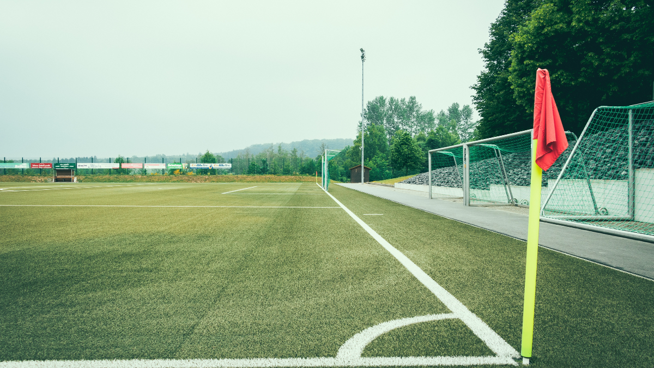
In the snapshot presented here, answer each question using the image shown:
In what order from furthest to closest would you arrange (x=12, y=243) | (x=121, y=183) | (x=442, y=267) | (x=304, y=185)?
(x=121, y=183) → (x=304, y=185) → (x=12, y=243) → (x=442, y=267)

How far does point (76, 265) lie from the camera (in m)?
3.49

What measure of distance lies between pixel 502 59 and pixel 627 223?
935 inches

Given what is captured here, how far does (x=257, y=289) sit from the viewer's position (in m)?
2.79

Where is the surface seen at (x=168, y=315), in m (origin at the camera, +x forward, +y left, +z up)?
(2.26, 1.12, -0.94)

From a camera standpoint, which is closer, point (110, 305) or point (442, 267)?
point (110, 305)

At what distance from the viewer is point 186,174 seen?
2152 inches

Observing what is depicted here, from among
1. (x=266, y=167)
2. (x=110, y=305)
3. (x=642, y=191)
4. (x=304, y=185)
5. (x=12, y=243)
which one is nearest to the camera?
(x=110, y=305)

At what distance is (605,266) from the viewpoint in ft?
11.6

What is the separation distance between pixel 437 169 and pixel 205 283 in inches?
981

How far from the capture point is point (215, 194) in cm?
1609

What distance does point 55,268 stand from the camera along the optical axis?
338 cm

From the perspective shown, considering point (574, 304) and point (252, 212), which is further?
point (252, 212)

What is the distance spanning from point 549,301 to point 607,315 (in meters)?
0.35

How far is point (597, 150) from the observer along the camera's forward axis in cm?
999

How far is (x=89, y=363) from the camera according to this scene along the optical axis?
1.69 meters

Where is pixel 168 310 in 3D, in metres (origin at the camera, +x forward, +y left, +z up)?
(2.34, 1.17, -0.93)

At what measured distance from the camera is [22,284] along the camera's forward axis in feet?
9.48

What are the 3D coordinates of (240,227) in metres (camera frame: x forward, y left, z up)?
(6.21, 1.70, -0.84)

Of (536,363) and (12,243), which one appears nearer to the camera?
(536,363)

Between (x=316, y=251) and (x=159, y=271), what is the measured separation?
6.06ft

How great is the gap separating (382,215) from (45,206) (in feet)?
34.3

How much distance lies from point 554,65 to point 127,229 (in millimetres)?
22350
